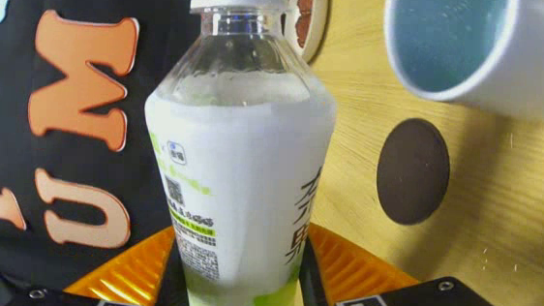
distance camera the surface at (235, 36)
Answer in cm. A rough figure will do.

Around 9 centimetres.

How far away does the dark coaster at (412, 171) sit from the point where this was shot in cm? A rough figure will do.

Around 23 centimetres.

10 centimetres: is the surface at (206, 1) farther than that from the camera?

No.

